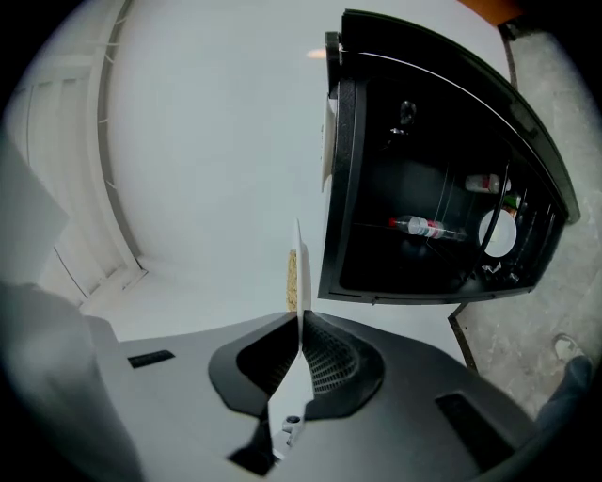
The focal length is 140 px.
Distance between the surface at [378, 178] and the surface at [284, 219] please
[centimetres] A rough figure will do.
Roughly 38 centimetres
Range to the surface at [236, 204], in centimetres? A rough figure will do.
Roughly 57 centimetres
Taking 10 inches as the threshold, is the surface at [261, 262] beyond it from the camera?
Yes
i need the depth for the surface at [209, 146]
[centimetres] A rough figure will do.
Roughly 46 centimetres
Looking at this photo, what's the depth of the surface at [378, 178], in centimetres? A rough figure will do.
Roughly 41 centimetres
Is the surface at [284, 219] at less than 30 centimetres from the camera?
No
